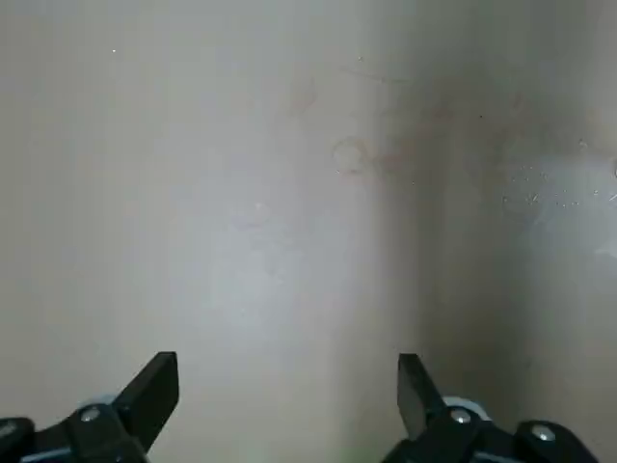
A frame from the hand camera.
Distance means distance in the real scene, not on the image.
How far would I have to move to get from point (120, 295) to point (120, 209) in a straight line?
144 millimetres
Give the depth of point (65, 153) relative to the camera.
581 millimetres
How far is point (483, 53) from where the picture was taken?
527 millimetres
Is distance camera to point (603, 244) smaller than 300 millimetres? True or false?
false
